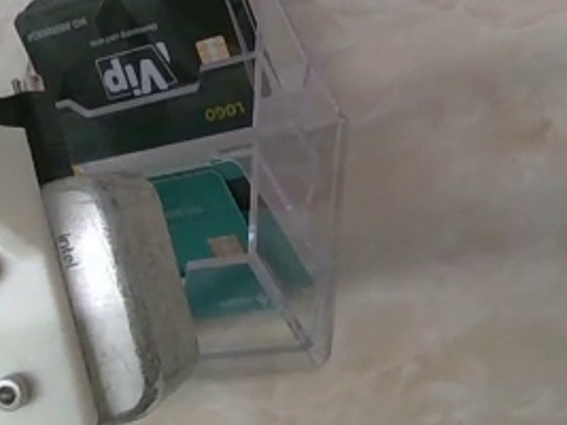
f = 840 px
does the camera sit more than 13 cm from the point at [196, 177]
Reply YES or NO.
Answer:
YES
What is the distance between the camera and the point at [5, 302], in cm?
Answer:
13.6 cm
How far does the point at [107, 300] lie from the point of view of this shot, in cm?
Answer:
13.6 cm
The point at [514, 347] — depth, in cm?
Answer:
23.8 cm
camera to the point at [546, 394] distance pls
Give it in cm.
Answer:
22.7 cm
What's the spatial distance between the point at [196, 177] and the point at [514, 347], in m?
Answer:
0.106 m
